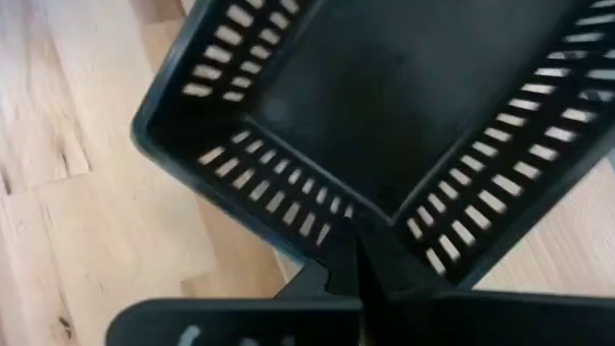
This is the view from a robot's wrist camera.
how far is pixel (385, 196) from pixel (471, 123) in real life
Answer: 51 millimeters.
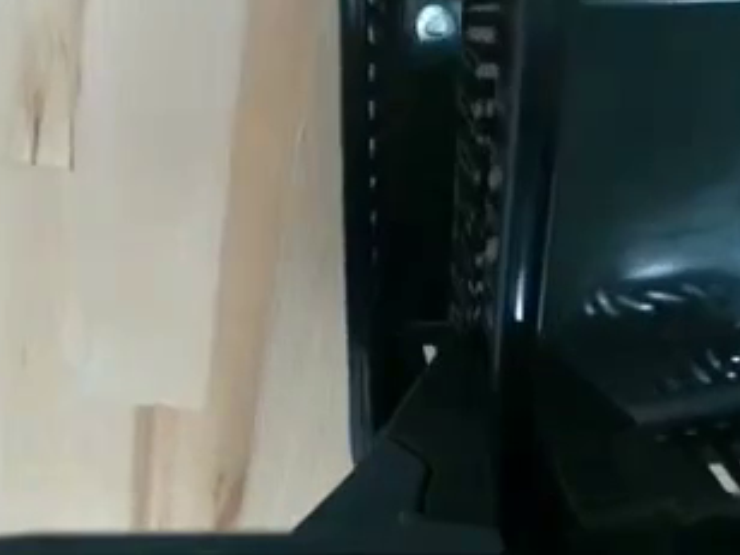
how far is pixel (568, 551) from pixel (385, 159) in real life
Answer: 120 millimeters.
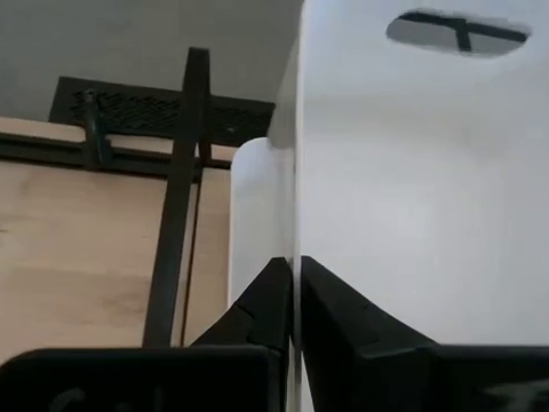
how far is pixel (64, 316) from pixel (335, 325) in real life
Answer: 301 millimeters.
